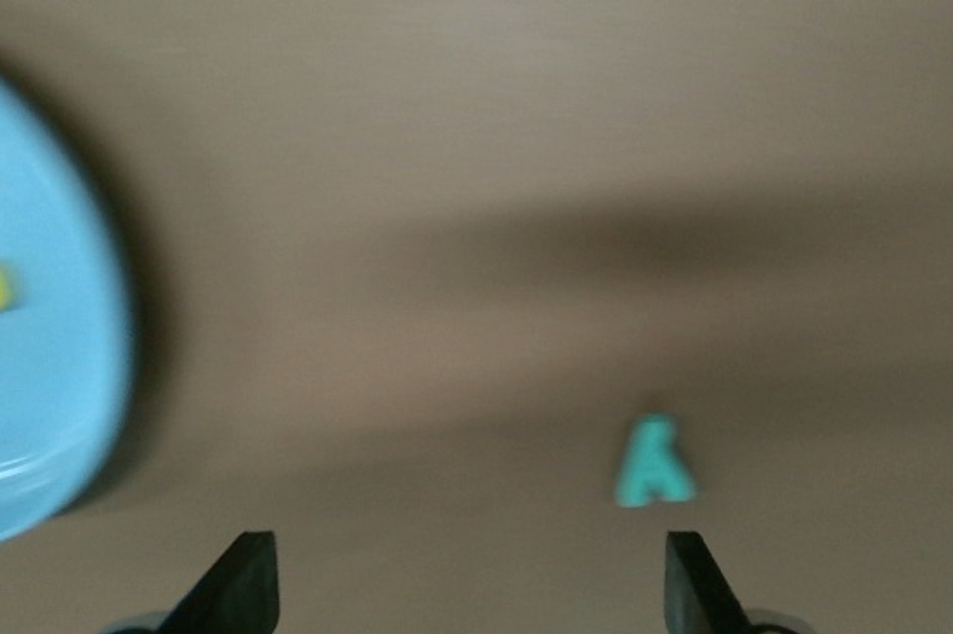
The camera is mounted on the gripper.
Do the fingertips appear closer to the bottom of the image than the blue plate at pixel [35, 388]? yes
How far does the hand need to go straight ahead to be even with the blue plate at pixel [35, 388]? 88 millimetres
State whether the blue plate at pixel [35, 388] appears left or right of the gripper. left
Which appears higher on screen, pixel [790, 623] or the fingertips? the fingertips
